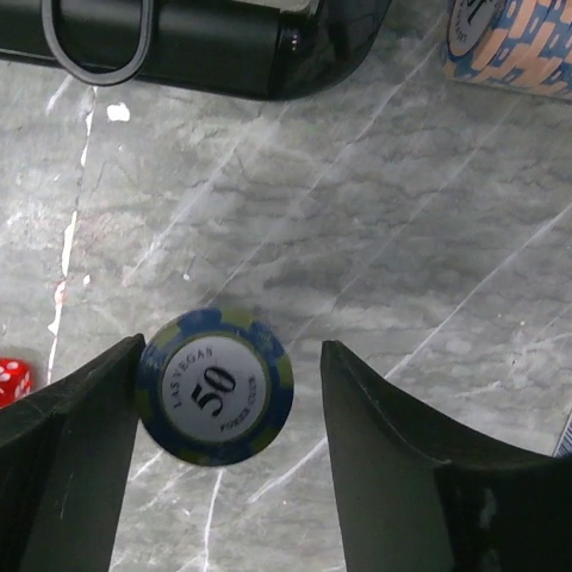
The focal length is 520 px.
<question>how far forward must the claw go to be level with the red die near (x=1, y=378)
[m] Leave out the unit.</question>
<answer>0.015</answer>
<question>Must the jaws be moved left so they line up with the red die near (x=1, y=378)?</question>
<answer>yes</answer>
